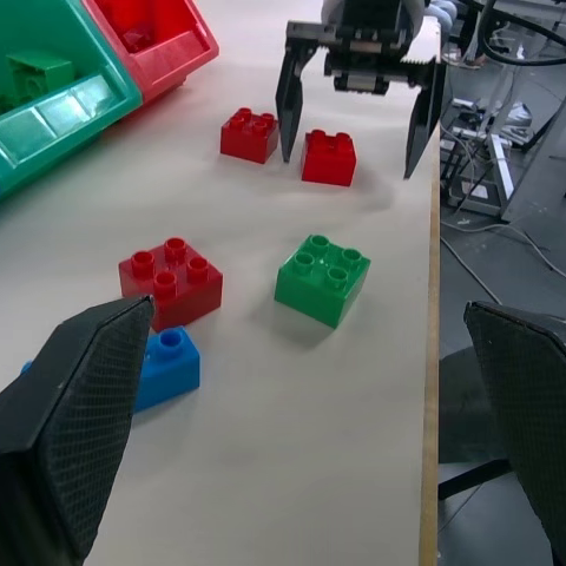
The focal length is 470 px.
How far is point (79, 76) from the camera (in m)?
0.285
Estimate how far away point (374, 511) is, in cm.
14.6
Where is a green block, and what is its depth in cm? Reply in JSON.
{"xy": [320, 280], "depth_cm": 20.6}
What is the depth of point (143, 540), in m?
0.133
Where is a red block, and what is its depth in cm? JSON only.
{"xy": [184, 283], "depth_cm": 19.6}
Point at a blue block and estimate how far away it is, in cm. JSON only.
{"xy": [171, 372], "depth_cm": 16.2}
